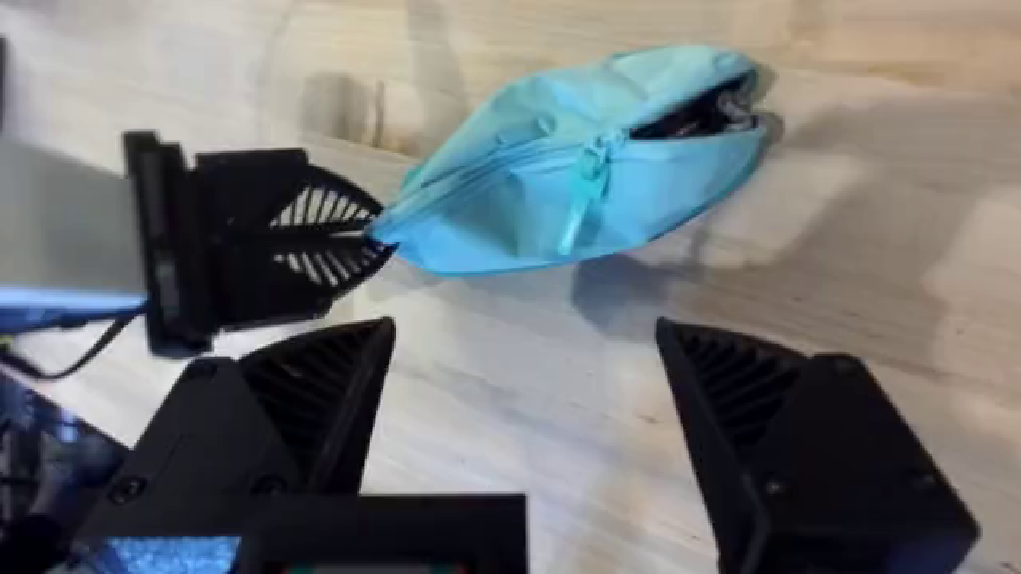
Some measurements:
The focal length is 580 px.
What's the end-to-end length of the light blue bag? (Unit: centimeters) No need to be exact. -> Measured along its longest side, the light blue bag is about 18 centimetres.
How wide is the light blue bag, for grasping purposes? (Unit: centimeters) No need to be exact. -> The real-world width of the light blue bag is close to 10 centimetres.
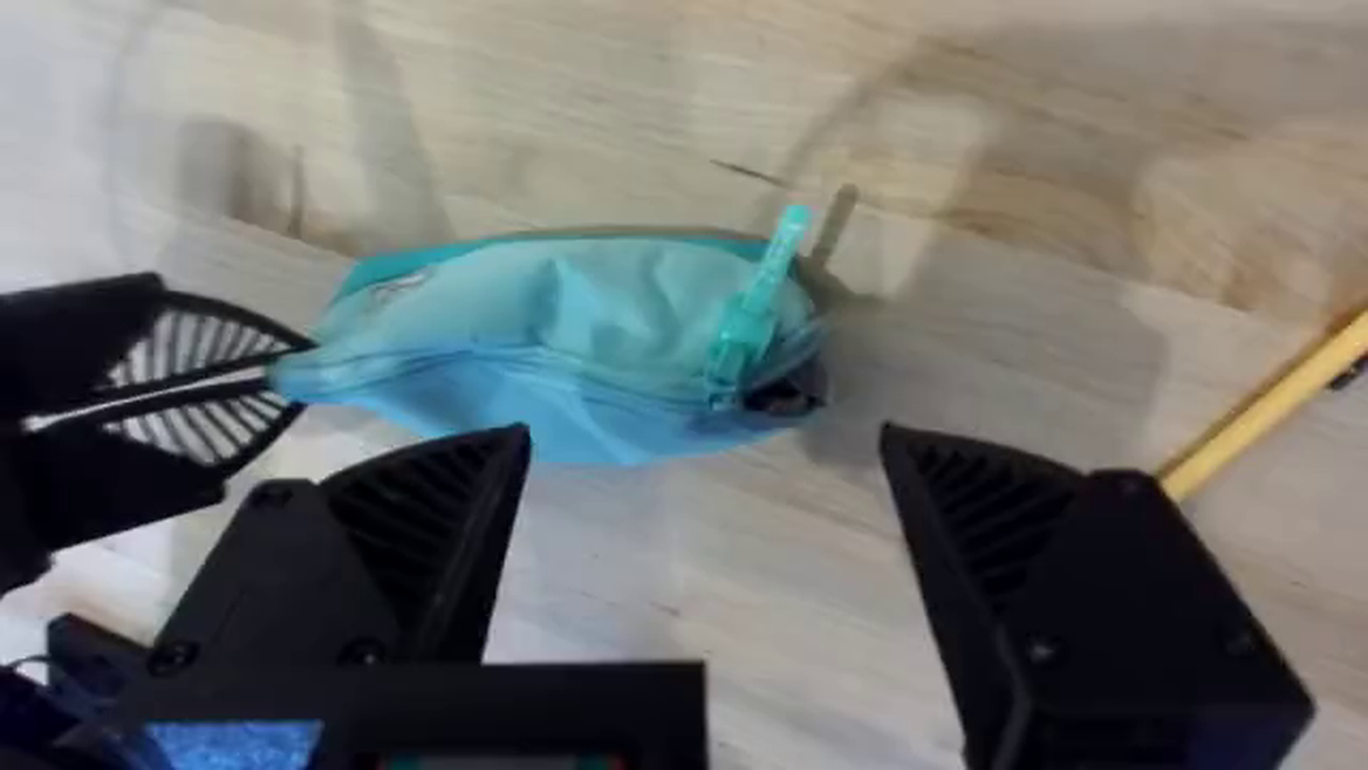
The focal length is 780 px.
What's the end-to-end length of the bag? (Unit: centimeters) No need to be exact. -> Measured along its longest side, the bag is about 21 centimetres.
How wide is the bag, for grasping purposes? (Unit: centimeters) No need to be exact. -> The real-world width of the bag is close to 9 centimetres.
